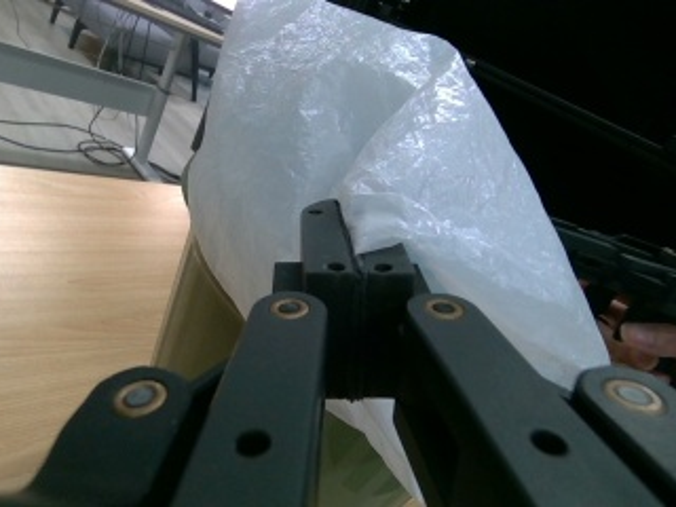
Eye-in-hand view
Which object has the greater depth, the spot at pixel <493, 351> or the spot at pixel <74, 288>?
the spot at pixel <74, 288>
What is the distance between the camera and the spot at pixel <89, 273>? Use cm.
~40.6 centimetres
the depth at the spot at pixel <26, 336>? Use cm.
~31.7 centimetres
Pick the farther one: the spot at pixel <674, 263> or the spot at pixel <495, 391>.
the spot at pixel <674, 263>
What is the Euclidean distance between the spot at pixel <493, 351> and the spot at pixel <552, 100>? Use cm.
~133.6 centimetres
